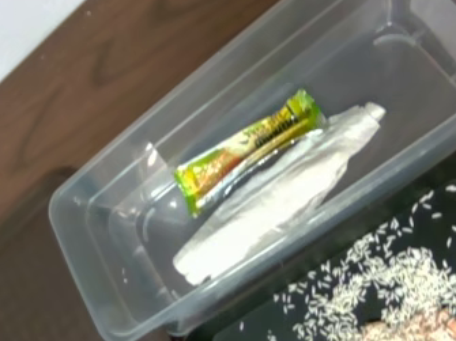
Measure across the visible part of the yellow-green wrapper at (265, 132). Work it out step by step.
True size ≈ 13.2 cm
Edge pixels: (183, 194), (312, 98)
Size in the image = sqrt((312 - 183)^2 + (194 - 98)^2) = 161 px
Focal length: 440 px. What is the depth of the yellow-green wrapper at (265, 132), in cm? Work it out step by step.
Depth = focal length * true size / size in the image = 440 * 13.2 / 161 = 36.1 cm
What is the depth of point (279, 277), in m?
0.364
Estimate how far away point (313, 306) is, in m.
0.353
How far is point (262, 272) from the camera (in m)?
0.370
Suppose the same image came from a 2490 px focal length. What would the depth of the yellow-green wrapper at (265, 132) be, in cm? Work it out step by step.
Depth = focal length * true size / size in the image = 2490 * 13.2 / 161 = 204.1 cm
